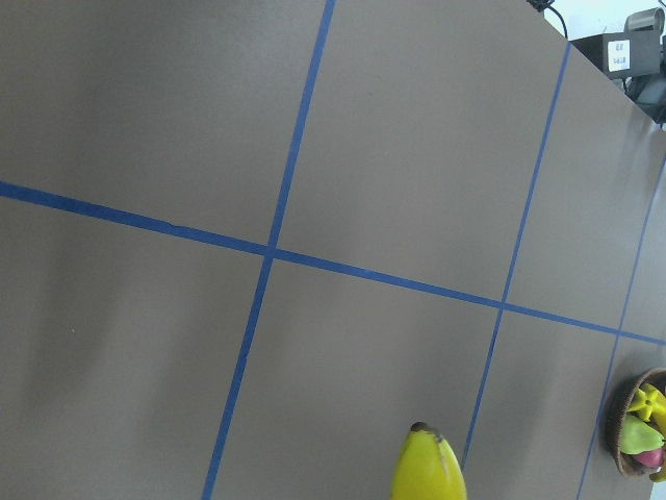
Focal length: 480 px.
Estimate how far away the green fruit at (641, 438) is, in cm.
97.5
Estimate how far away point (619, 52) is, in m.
0.868
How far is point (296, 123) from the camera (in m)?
0.462
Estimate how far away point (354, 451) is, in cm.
56.6
